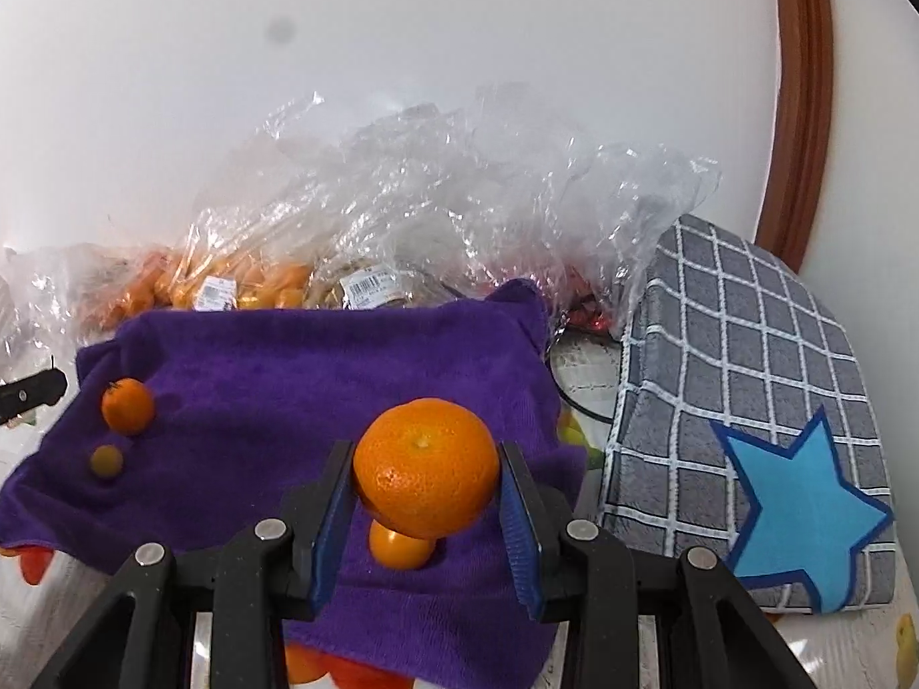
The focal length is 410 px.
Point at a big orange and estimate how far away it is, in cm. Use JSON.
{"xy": [426, 468], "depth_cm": 9.9}
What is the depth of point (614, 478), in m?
0.20
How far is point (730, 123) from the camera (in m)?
0.33
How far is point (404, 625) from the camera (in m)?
0.13
